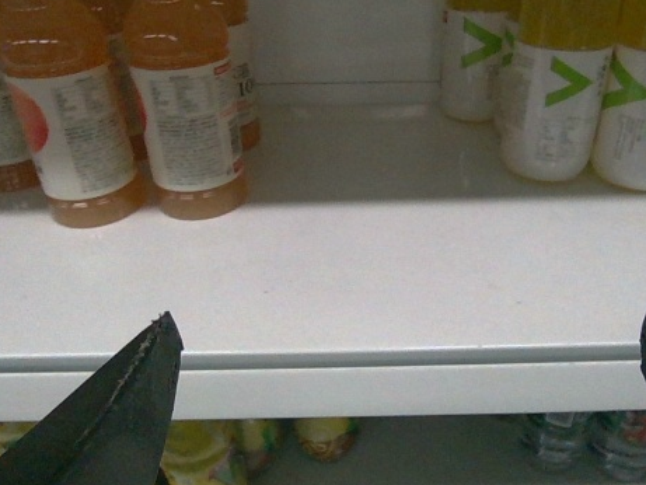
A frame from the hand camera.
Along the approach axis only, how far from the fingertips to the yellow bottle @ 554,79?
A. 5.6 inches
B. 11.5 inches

B. 11.5 inches

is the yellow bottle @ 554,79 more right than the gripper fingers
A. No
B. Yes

B. Yes

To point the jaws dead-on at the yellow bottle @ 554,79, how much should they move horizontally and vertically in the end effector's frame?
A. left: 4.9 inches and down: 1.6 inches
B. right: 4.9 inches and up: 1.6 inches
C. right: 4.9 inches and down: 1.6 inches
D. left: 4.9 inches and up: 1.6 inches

C. right: 4.9 inches and down: 1.6 inches

